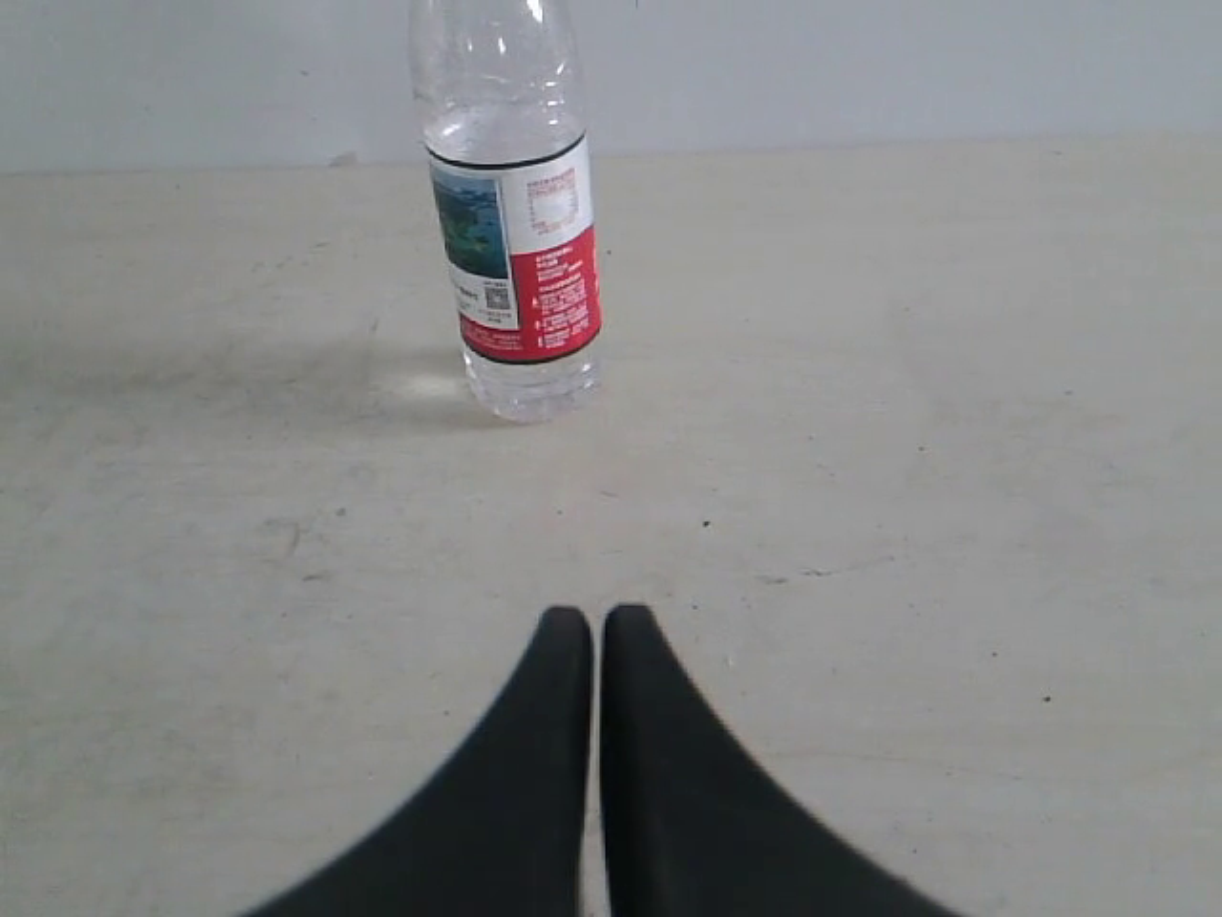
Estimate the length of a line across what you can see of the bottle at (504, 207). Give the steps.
True span ≈ 6.0 cm
Edges: (439, 214), (591, 199)
Span in pixels = √((591 − 439)² + (214 − 199)²) = 153 px
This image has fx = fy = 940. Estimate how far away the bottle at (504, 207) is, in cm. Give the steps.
Distance from the camera = focal length × true span / span in pixels = 940 × 6.0 / 153 = 36.9 cm
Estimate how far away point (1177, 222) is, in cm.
53.0
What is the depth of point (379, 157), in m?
0.663
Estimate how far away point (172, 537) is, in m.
0.378
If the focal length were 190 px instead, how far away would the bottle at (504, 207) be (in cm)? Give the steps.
Distance from the camera = focal length × true span / span in pixels = 190 × 6.0 / 153 = 7.5 cm
